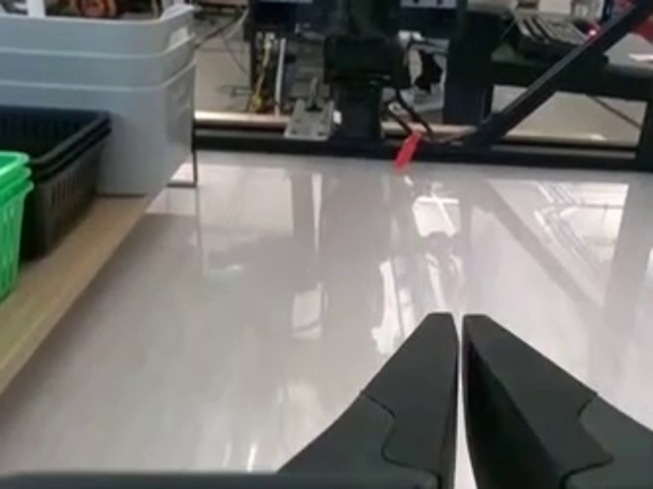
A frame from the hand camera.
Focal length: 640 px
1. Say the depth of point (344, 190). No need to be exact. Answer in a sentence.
Point (344, 190) has a depth from the camera of 50 cm.
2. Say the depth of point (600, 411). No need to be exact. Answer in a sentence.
Point (600, 411) has a depth from the camera of 7 cm.
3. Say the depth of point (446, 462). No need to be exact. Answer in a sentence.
Point (446, 462) has a depth from the camera of 6 cm.
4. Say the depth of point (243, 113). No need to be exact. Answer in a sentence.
Point (243, 113) has a depth from the camera of 64 cm.
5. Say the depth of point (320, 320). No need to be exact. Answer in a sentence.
Point (320, 320) has a depth from the camera of 36 cm.
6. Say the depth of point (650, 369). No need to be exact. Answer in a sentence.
Point (650, 369) has a depth from the camera of 32 cm.
